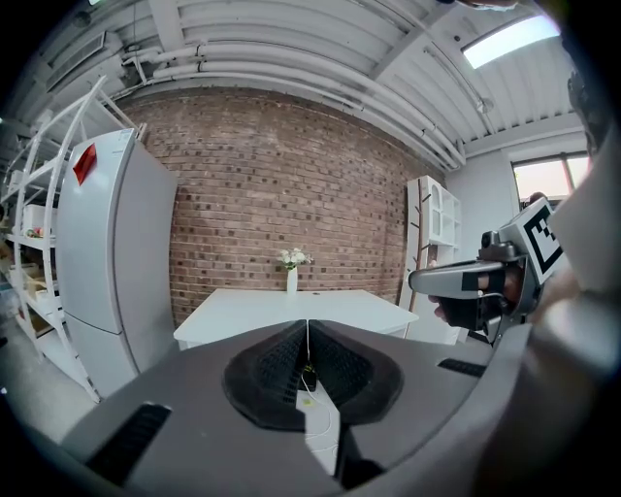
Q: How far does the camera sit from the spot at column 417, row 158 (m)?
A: approx. 1.59 m
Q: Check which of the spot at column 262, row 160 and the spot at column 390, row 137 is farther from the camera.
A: the spot at column 390, row 137
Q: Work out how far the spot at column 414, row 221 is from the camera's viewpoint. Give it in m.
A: approx. 1.34 m
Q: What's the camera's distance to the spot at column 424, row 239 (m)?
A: approx. 1.20 m
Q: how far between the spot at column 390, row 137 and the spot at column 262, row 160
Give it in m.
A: approx. 1.59 m
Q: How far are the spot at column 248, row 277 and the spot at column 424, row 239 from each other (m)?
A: approx. 1.59 m
